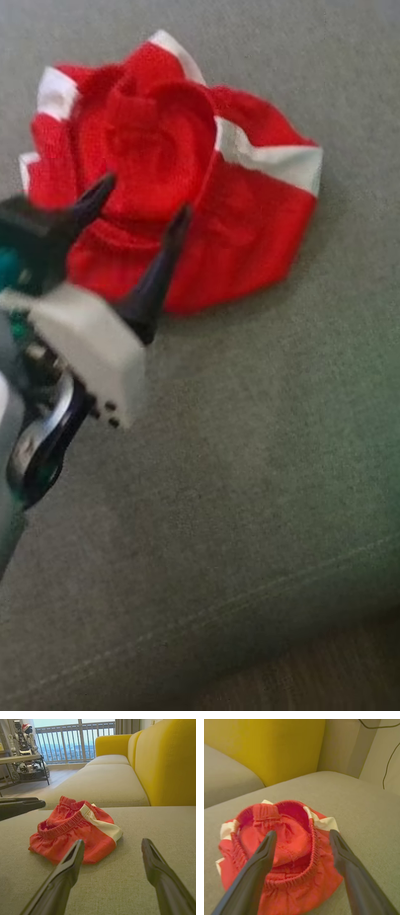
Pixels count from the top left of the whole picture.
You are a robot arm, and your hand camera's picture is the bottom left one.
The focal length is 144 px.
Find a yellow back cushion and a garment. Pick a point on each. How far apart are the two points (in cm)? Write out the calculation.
Yellow back cushion: pixel (185, 758), depth ≈ 52.8 cm
Garment: pixel (75, 828), depth ≈ 26.2 cm
Gap across the image ≈ 43.6 cm
Depth gap = 52.8 − 26.2 = 26.6 cm
Straight-line distance = √(gap across the image² + depth gap²) = √(43.6² + 26.6²) = 51.1 cm
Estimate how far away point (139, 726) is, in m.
3.163
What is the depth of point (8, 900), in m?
0.217
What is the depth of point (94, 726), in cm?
345.4
